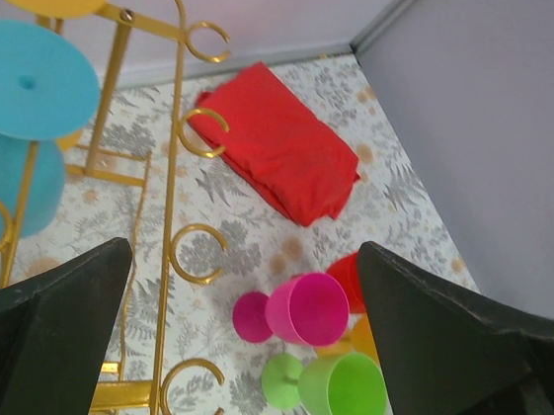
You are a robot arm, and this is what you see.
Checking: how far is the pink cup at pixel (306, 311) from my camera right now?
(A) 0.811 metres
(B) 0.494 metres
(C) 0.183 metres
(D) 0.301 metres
B
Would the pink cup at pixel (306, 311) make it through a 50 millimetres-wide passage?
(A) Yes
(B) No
B
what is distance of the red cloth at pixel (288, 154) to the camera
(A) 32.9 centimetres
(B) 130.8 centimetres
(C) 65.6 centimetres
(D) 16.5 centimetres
C
